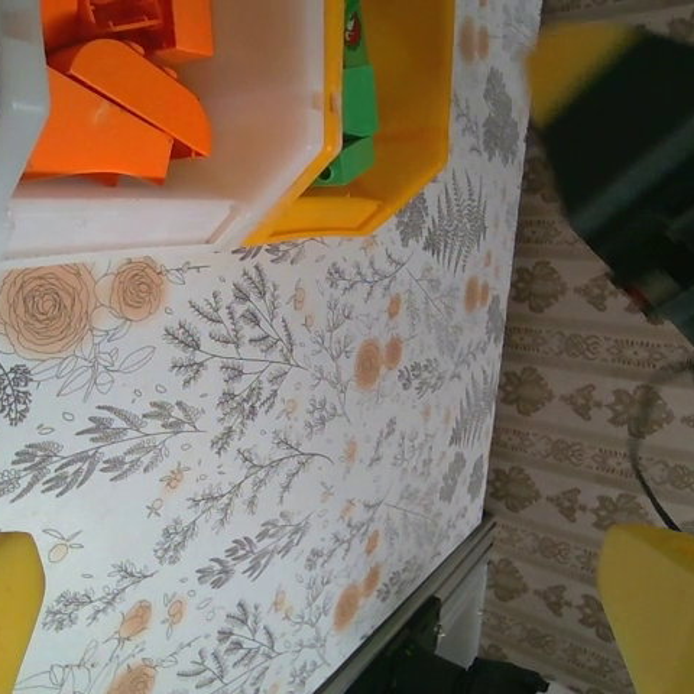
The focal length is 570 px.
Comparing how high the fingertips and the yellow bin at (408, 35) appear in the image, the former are lower.
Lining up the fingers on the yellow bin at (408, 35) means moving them 5.0 centimeters right and 9.2 centimeters up.
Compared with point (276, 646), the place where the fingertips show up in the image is higher.
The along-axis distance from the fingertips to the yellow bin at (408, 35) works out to 27.2 centimeters.
